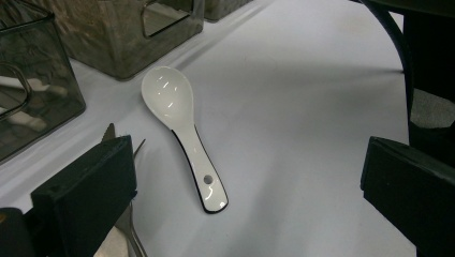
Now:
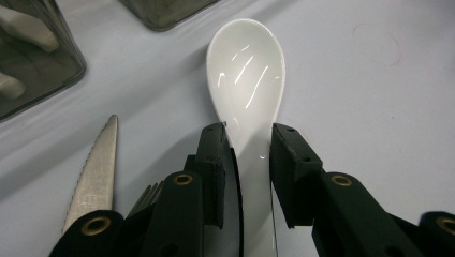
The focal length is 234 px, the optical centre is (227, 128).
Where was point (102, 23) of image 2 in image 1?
[90, 83]
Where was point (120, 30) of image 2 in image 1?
[101, 85]
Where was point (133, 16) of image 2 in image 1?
[108, 77]
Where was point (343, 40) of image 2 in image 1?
[238, 65]
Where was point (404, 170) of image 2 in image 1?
[287, 120]
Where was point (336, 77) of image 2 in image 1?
[237, 84]
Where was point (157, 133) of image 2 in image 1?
[133, 129]
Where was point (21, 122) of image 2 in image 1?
[52, 138]
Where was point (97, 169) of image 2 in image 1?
hidden
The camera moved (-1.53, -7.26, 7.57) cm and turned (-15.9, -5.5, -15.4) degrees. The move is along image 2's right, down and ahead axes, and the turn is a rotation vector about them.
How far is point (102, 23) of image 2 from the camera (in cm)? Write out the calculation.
In image 1: (90, 83)
Lens distortion: small
Corrected for the turn = (90, 83) rotated by (15.9, 5.5, 15.4) degrees = (131, -21)
Disparity in y = -21 - 23 = -44 px
Pixels from centre = -21 - 128 = -149 px
Depth = (focal length · move down - pixels from centre · move ahead) / disparity = (234 · (-7.26) - (-149) · 7.57) / (-44) = (-1698.84 - (-1127.93)) / (-44) = -570.91 / (-44) = 13.0 cm
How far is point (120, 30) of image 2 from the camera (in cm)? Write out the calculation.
In image 1: (101, 85)
Lens distortion: small
Corrected for the turn = (101, 85) rotated by (15.9, 5.5, 15.4) degrees = (142, -16)
Disparity in y = -16 - 30 = -46 px
Pixels from centre = -16 - 128 = -144 px
Depth = (focal length · move down - pixels from centre · move ahead) / disparity = (234 · (-7.26) - (-144) · 7.57) / (-46) = (-1698.84 - (-1090.08)) / (-46) = -608.76 / (-46) = 13.2 cm
